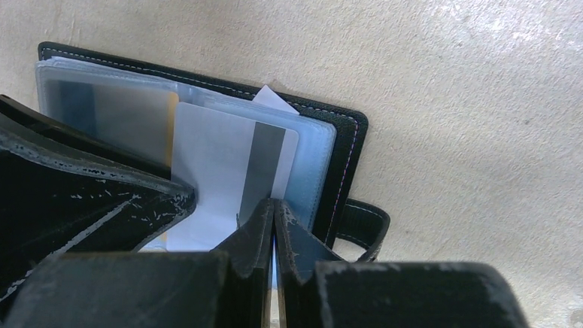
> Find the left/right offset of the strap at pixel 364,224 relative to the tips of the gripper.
Just about 4 cm to the right.
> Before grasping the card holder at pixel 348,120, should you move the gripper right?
yep
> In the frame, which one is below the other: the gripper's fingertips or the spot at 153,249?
In the frame, the spot at 153,249 is below the gripper's fingertips.
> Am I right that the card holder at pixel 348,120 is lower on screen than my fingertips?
Nope.
